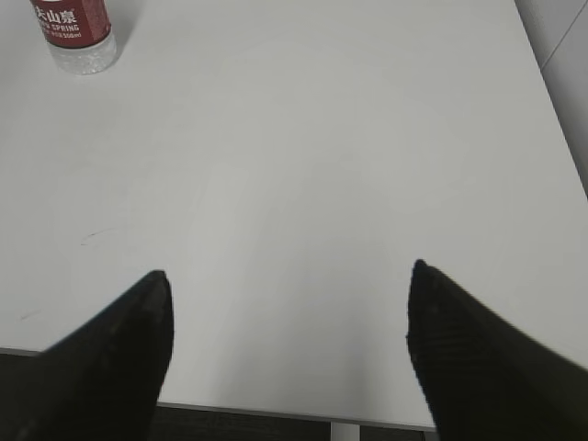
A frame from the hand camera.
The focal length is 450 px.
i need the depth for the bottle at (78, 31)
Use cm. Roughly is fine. About 43 centimetres from the camera.
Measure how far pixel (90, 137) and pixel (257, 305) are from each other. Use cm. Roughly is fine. About 23 centimetres.
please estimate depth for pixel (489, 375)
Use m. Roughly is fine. Pixel (489, 375) sits about 0.08 metres away.
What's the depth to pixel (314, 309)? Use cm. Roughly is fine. Pixel (314, 309) sits about 35 centimetres away.
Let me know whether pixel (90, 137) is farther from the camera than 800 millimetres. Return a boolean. False
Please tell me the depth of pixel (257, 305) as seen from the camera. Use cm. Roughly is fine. Roughly 35 centimetres from the viewpoint.
